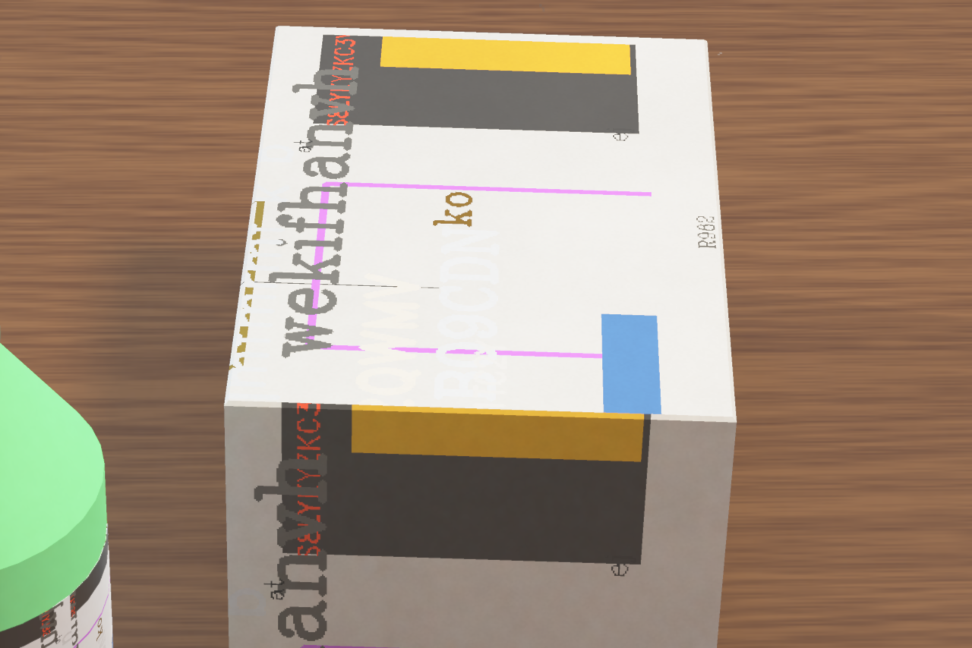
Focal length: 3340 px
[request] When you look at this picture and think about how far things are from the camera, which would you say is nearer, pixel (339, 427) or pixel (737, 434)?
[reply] Pixel (339, 427)
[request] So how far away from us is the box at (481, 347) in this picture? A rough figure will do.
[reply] 69 cm
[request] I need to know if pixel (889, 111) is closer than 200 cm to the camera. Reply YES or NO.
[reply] YES
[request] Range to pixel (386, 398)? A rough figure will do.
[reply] 67 cm
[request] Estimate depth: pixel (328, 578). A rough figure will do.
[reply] 69 cm
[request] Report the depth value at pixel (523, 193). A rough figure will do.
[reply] 74 cm
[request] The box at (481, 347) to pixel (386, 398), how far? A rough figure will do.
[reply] 3 cm
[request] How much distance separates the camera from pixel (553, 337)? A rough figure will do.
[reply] 69 cm
